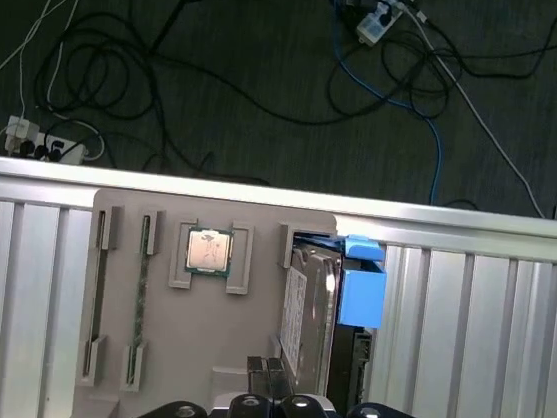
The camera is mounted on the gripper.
Question: Would someone who claims the white power strip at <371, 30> lies left of the image centre be mistaken? Return JSON.
Answer: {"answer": "yes"}

Question: Would choosing the white power strip be an error if the request was for whichever of the white power strip and the small square chip at <209, 245> is further right in the image? Return JSON.
Answer: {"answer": "no"}

Question: If a background remover erased everything farther away than the nearer of the small square chip at <209, 245> and the white power strip, would the small square chip at <209, 245> survive? Return JSON.
Answer: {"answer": "yes"}

Question: If a fog effect that thickens with distance were added to this image, which of the small square chip at <209, 245> or the white power strip would stay more clearly visible? Return JSON.
Answer: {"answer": "the small square chip"}

